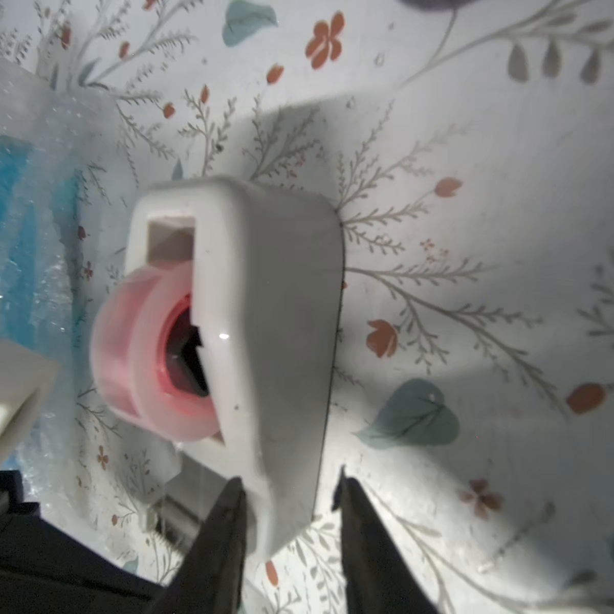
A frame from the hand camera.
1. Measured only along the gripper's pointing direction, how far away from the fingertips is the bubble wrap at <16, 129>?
160 mm
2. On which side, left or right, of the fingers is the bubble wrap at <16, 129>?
left
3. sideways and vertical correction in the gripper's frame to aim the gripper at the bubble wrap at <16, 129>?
left 167 mm / up 82 mm
